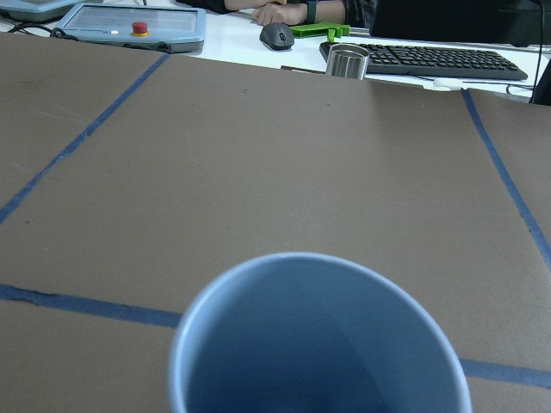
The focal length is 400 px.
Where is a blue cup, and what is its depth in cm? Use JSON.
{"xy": [295, 331], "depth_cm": 15.5}
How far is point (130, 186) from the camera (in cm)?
32.2
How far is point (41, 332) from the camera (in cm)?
21.7
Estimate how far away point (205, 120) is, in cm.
41.6
